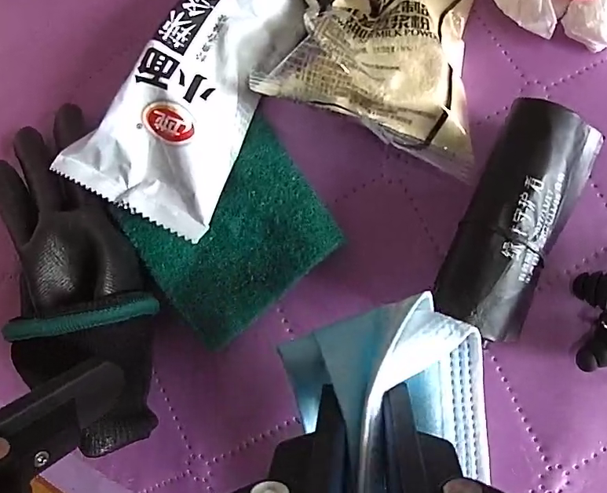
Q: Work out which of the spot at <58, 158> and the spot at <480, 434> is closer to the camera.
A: The spot at <480, 434>.
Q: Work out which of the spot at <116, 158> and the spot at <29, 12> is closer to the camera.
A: The spot at <116, 158>.
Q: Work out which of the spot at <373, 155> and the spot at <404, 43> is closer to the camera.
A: The spot at <404, 43>.
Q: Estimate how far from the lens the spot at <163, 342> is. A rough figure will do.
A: 7 inches.
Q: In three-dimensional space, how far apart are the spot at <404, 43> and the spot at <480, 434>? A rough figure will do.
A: 5 inches.
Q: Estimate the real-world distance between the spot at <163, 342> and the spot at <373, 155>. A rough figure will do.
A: 4 inches.
